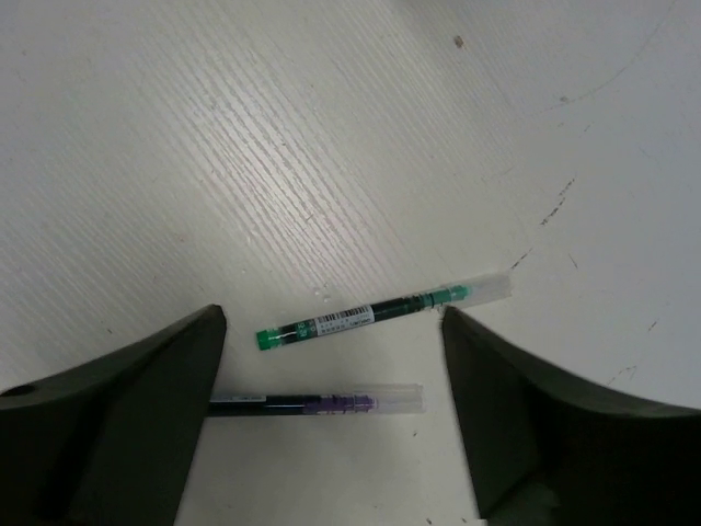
Prompt: To center the gripper on the slim green-banded pen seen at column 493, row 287, go left or right? Reply in plain English.
Response: Confirmed: right.

Prompt: Can you tell how far the slim green-banded pen is from the camera? Reply in plain English.
Response: It's about 24 cm away.

